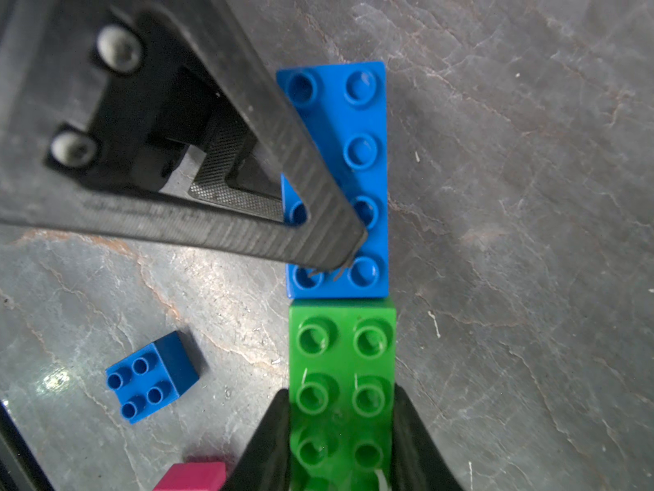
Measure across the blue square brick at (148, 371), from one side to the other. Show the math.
True size ≈ 3.1 cm
Edges: (137, 351), (167, 405)
Size in the image = sqrt((167 - 137)^2 + (405 - 351)^2) = 62 px
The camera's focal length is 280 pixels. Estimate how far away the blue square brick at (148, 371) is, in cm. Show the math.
Distance from the camera = focal length * true size / size in the image = 280 * 3.1 / 62 = 14.0 cm
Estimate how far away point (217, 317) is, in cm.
16.5
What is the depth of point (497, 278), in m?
0.159
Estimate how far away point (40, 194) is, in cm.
5.5
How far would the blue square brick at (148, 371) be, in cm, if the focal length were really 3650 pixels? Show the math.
Distance from the camera = focal length * true size / size in the image = 3650 * 3.1 / 62 = 182.5 cm
